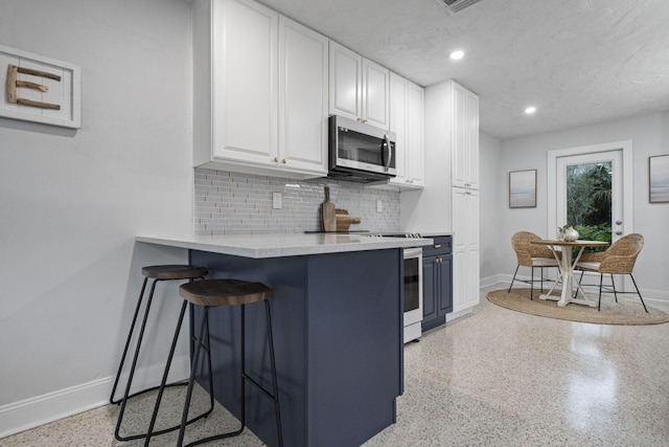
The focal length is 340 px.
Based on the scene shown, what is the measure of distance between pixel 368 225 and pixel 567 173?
3.80 meters

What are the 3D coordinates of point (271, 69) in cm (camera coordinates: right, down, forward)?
(-44, -107, 235)

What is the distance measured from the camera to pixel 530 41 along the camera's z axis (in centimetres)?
272

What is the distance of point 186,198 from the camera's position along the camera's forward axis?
7.50 ft

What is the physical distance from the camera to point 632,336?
3.05 metres

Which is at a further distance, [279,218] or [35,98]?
[279,218]

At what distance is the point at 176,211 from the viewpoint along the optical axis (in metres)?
2.23

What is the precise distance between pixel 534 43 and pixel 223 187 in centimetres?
276

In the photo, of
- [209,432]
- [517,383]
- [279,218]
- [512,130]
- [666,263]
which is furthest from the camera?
[512,130]

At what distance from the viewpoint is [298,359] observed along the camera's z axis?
1341mm

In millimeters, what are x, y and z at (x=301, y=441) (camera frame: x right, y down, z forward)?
(-131, 865, 1336)

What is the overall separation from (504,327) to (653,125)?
3.64 m

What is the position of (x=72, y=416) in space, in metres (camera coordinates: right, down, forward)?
(-1.44, 1.06, 1.84)

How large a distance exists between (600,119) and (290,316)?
5.52m

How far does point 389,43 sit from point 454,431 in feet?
9.08

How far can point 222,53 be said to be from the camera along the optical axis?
6.93ft

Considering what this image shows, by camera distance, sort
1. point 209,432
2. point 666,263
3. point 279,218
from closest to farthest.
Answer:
point 209,432 < point 279,218 < point 666,263

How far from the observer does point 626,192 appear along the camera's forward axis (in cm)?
466

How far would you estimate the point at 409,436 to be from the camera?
1624 mm

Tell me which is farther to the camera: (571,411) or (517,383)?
(517,383)

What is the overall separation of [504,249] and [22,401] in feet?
20.1

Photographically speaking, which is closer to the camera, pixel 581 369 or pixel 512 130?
pixel 581 369

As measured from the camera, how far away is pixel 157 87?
2.18 m
